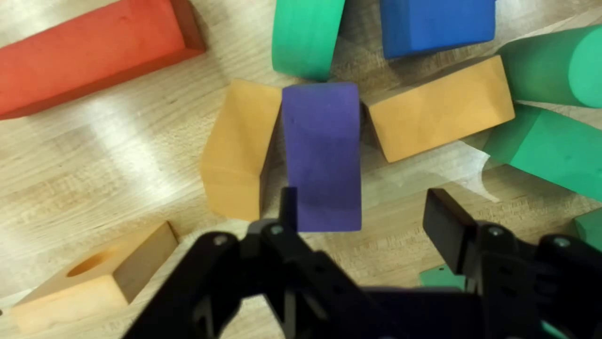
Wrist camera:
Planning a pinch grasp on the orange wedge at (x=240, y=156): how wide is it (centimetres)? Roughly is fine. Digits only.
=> 4
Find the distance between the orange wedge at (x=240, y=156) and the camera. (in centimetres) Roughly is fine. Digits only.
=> 21
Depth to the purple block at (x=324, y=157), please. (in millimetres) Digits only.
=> 185
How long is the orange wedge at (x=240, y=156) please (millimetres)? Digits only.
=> 99
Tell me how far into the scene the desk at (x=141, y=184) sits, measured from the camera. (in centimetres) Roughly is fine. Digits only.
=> 27
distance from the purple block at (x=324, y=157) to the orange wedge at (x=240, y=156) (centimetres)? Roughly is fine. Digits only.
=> 6
